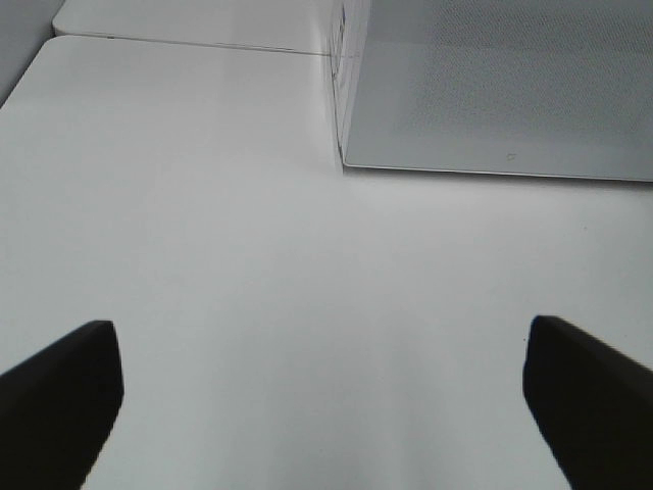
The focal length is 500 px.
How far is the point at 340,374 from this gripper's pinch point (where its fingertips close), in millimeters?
265

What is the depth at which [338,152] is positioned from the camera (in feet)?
1.817

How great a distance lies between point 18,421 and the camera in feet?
0.269

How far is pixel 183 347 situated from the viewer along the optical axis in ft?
1.233

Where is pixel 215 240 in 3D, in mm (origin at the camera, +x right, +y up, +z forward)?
(-97, -16, 451)

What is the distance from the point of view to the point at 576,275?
1.530 ft

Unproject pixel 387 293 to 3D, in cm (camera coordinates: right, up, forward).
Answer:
(5.4, -6.0, 43.0)

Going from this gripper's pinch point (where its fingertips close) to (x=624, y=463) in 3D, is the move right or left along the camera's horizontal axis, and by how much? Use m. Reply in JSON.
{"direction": "right", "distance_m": 0.052}

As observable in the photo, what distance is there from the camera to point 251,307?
0.406m

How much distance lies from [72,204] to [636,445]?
18.72 inches

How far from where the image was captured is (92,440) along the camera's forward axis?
106 millimetres

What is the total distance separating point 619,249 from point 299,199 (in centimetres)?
31.6

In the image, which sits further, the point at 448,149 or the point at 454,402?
the point at 448,149

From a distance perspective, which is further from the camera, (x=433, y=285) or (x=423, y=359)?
(x=433, y=285)

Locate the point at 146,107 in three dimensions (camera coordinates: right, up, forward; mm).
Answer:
(-202, 131, 575)

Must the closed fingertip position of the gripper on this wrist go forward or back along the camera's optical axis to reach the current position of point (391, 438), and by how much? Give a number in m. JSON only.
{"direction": "forward", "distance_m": 0.224}

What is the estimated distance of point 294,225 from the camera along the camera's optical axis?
0.474m

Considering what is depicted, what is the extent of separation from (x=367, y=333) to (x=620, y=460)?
31.6 cm

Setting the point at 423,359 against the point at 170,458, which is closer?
the point at 170,458

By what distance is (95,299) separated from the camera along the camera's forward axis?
0.397 meters

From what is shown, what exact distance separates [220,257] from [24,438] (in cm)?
35.7

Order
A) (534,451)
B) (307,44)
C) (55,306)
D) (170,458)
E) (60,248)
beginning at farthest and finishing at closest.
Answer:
(307,44)
(60,248)
(55,306)
(534,451)
(170,458)

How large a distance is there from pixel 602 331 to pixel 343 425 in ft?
0.784

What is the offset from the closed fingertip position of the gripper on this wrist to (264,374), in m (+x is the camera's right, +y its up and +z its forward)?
(-0.043, -0.078, 0.247)

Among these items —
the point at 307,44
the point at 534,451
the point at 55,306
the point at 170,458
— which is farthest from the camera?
the point at 307,44

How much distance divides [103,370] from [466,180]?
1.579 feet

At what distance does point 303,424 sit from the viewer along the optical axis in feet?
1.133
